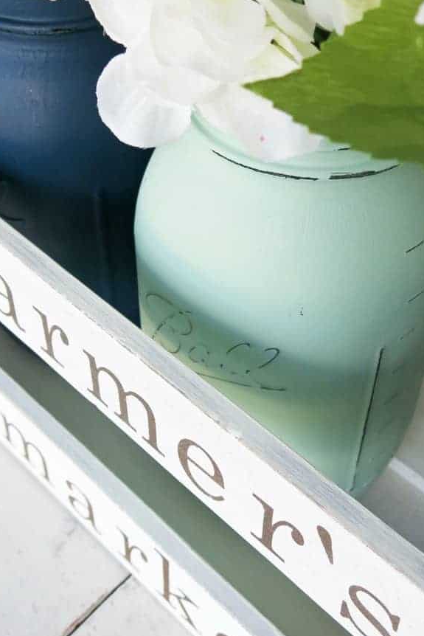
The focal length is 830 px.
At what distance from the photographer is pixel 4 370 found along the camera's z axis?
36 centimetres

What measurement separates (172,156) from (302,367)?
2.9 inches

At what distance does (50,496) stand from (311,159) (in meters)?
0.24

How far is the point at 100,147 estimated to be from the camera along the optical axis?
0.30 meters

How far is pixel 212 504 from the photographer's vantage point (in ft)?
0.81

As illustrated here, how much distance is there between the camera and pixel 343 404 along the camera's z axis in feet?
0.88

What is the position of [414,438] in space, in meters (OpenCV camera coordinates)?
(0.09, 0.05, 0.36)

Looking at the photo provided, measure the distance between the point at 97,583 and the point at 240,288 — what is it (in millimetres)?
188

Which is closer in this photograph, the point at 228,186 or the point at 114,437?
the point at 228,186

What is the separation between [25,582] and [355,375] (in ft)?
0.62

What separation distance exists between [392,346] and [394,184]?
0.19 ft

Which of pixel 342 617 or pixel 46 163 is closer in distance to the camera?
pixel 342 617

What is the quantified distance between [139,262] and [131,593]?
16cm

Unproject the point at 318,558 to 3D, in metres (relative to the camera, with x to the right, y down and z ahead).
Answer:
(0.03, 0.06, 0.21)

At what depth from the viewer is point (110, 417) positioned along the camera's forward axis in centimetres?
27

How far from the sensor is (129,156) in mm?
306

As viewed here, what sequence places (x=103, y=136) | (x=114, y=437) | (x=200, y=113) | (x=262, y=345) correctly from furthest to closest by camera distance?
(x=114, y=437) > (x=103, y=136) > (x=262, y=345) > (x=200, y=113)

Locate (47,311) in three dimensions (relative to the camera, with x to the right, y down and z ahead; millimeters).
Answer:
(-52, -2, 258)

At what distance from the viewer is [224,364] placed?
26 cm

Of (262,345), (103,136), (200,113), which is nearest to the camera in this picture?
(200,113)

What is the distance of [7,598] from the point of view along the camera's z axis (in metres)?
0.35

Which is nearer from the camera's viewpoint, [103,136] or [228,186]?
[228,186]

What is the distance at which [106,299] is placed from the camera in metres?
0.36
